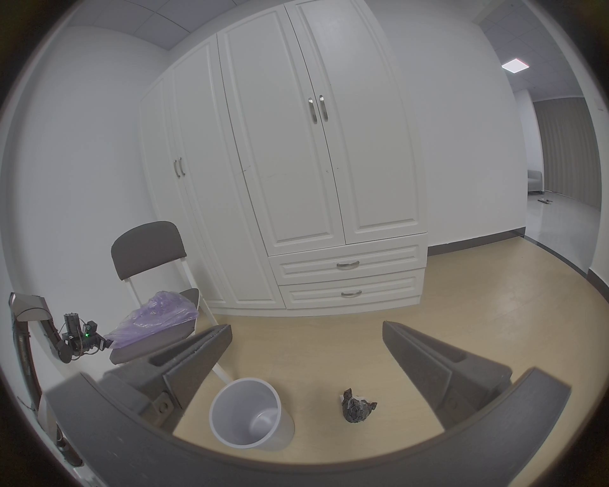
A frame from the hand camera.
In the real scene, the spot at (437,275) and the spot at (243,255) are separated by 131cm, point to point.
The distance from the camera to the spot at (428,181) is 102cm.
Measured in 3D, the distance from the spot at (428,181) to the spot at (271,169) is 114cm.
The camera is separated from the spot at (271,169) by 68cm.
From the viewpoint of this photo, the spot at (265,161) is 68cm away.
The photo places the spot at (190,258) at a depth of 98cm.
